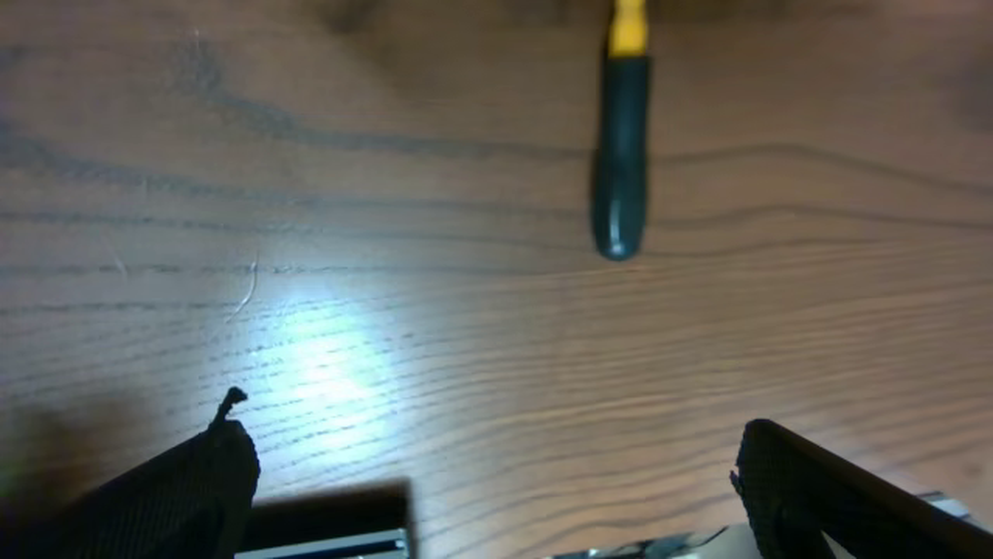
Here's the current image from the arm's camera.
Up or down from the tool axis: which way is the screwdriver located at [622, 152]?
up
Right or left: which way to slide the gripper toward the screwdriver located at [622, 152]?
right
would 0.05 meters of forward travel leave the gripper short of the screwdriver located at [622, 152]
yes
